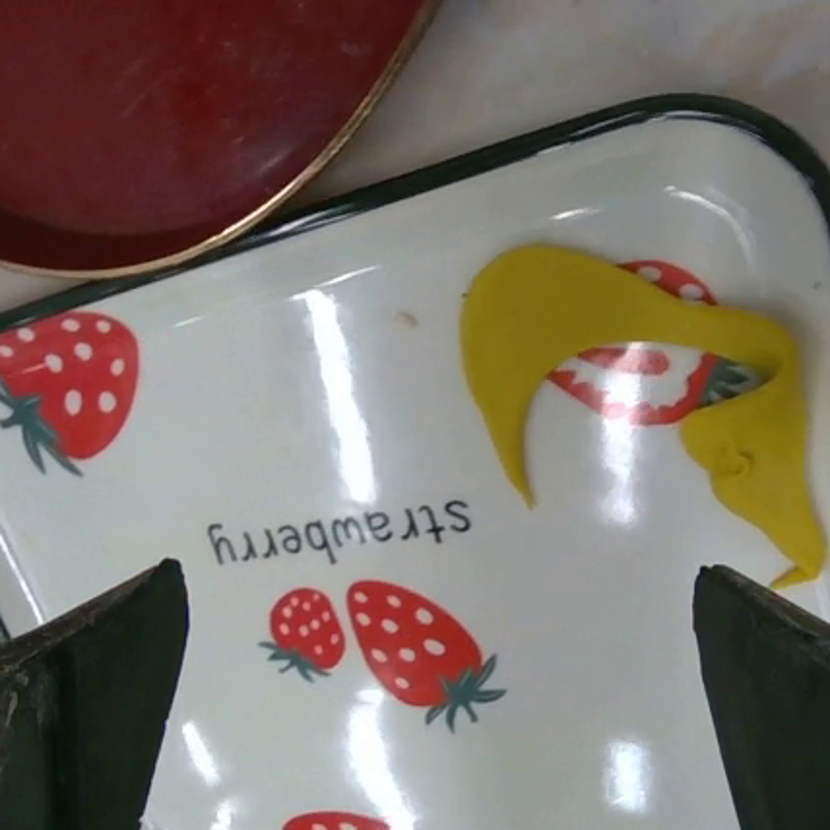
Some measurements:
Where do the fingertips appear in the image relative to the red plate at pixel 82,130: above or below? In the image, the fingertips are below the red plate at pixel 82,130.
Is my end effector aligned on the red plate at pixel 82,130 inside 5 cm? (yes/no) no
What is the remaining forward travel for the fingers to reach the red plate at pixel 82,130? I'd say 6.9 in.
